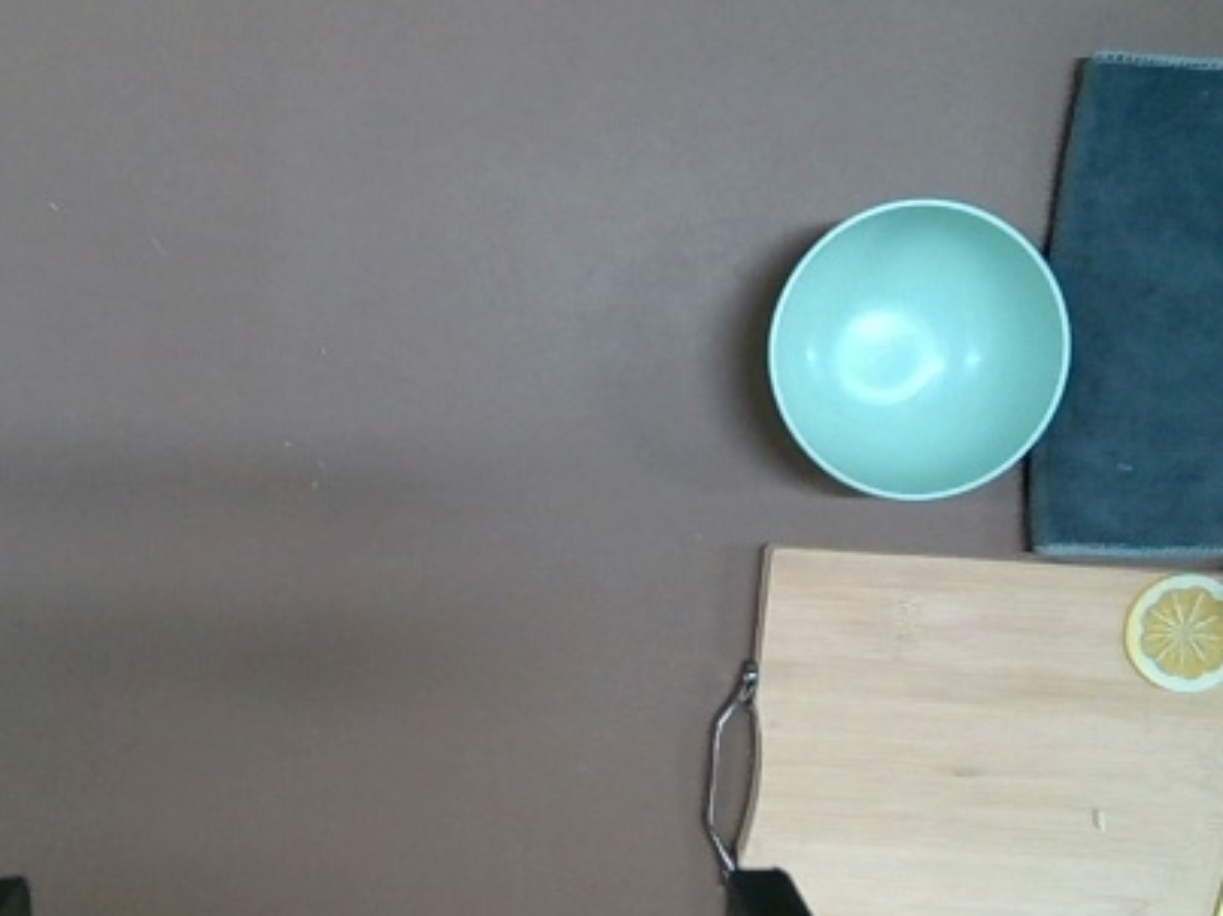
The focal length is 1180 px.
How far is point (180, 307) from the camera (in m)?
0.58
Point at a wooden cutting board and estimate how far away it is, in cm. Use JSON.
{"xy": [996, 814], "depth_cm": 58.1}
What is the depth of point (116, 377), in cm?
58.3
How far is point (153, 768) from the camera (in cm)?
60.2
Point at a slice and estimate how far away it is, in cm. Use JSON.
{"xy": [1188, 632], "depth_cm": 56.7}
